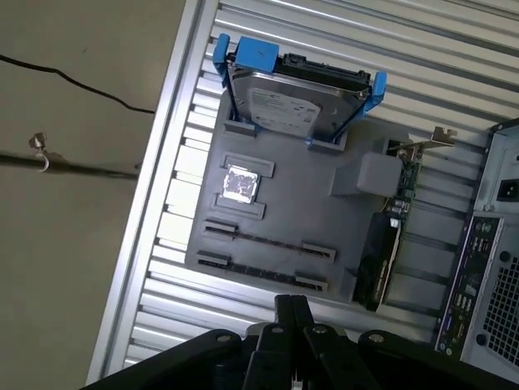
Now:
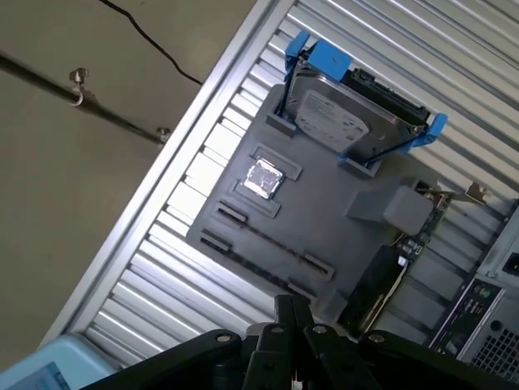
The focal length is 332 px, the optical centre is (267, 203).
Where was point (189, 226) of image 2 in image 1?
[184, 252]
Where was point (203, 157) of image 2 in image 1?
[178, 182]
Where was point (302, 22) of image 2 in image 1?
[231, 23]
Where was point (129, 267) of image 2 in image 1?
[140, 309]
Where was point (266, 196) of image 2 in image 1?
[248, 200]
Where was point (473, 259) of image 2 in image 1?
[467, 198]
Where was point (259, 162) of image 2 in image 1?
[231, 170]
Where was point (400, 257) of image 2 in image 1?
[392, 219]
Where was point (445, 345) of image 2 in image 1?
[464, 289]
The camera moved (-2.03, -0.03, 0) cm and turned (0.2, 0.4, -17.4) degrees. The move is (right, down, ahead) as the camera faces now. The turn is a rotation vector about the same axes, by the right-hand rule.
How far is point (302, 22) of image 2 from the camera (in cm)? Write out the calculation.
In image 1: (231, 23)
Lens distortion: small
Without the rotation = (231, 23) rotated by (-0.2, -0.4, 17.4) degrees = (284, 22)
Parallax in x = 284 - 302 = -18 px
Pixels from centre = 284 - 267 = 17 px
Depth = (focal length * move right - pixels from centre * move ahead) / parallax = (332 * (-2.03) - 17 * 0) / (-18) = (-673.96 - 0) / (-18) = -673.96 / (-18) = 37.4 cm
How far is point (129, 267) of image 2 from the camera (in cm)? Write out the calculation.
In image 1: (140, 309)
Lens distortion: small
Without the rotation = (140, 309) rotated by (-0.2, -0.4, 17.4) degrees = (111, 267)
Parallax in x = 111 - 129 = -18 px
Pixels from centre = 111 - 267 = -156 px
Depth = (focal length * move right - pixels from centre * move ahead) / parallax = (332 * (-2.03) - (-156) * 0) / (-18) = (-673.96 - 0) / (-18) = -673.96 / (-18) = 37.4 cm
